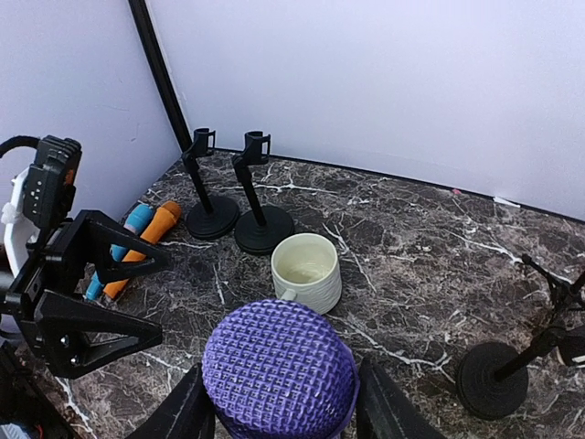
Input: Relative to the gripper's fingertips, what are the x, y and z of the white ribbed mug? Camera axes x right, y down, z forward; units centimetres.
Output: [2.9, 0.9, 37.1]
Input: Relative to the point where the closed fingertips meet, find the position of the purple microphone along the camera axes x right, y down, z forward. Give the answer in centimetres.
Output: [-0.1, -1.1, -2.0]
